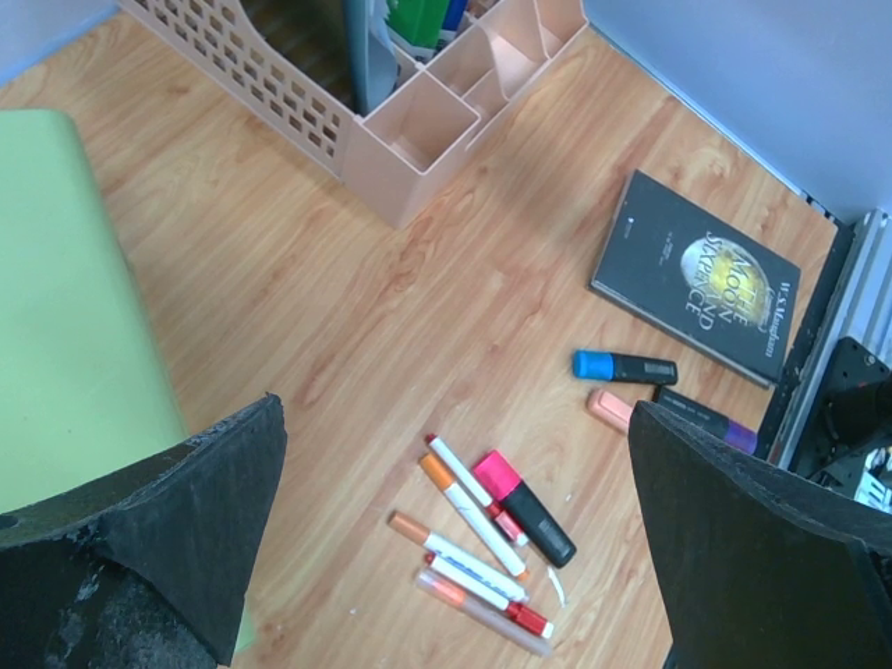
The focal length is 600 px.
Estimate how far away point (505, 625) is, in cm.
45.1
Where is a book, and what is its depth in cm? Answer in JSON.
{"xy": [687, 272], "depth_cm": 60.3}
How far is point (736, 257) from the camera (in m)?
0.63
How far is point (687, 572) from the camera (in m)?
0.11
